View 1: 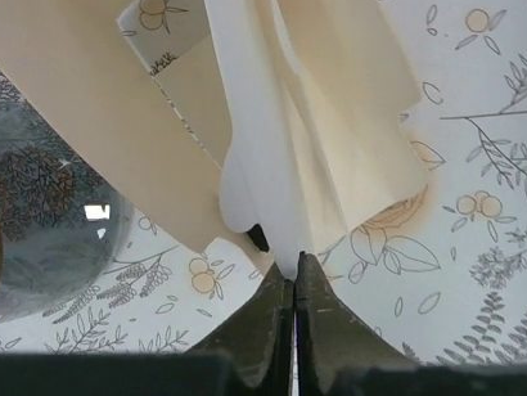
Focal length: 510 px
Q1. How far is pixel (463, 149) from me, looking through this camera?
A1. around 206 millimetres

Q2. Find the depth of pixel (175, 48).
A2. around 215 millimetres

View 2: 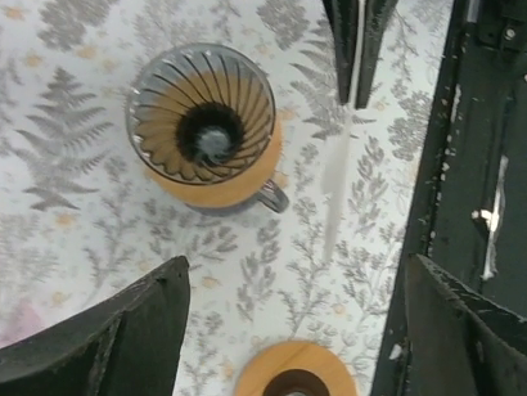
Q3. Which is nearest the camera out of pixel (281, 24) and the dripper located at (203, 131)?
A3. the dripper located at (203, 131)

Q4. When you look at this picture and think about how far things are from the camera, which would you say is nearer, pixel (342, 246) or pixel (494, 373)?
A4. pixel (494, 373)

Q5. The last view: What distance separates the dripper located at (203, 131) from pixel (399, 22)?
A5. around 271 millimetres

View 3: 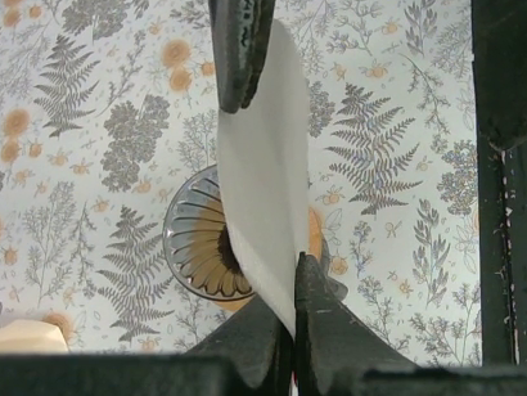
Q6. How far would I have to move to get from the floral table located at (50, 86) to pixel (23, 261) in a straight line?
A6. around 237 millimetres

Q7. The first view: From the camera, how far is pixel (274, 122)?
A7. around 139 millimetres

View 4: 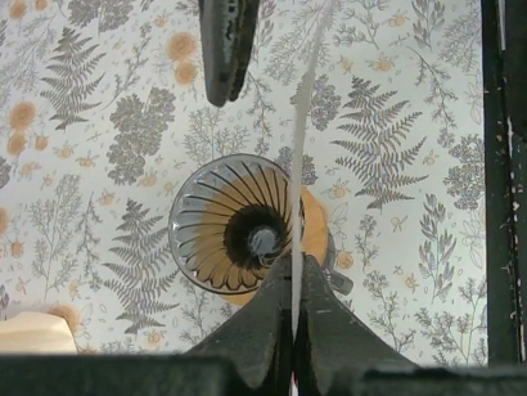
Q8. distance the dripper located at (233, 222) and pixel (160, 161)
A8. around 205 millimetres

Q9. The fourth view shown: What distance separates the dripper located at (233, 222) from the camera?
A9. around 447 millimetres

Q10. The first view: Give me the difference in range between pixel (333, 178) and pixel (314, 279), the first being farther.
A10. around 77 millimetres

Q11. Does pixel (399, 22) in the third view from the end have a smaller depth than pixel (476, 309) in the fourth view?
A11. no

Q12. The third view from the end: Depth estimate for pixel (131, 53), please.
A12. around 561 millimetres

